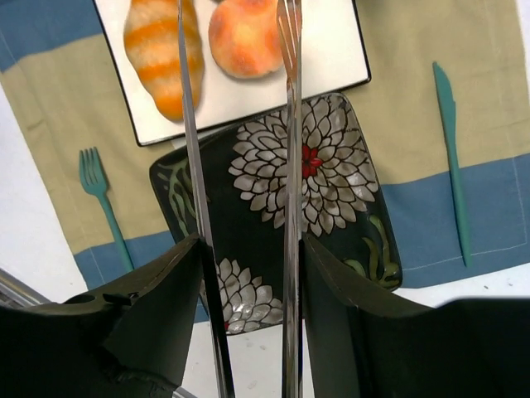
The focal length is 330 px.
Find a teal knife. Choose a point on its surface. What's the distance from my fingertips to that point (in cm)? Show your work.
Where the fingertips would meet: at (251, 240), depth ≈ 14.9 cm
Teal knife: at (451, 158), depth ≈ 28.9 cm
Ahead = object depth - fingertip depth = 28.9 - 14.9 = 14.0 cm
Right of the fingertips ≈ 17.4 cm
Down from the fingertips ≈ -5.7 cm
Distance = √(ahead² + right² + down²) = √(14.0² + 17.4² + (-5.7)²) = 23.0 cm
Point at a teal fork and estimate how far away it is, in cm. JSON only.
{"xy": [103, 200], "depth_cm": 33.2}
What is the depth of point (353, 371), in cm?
6.4
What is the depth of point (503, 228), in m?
0.298
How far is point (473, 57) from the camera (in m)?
0.267
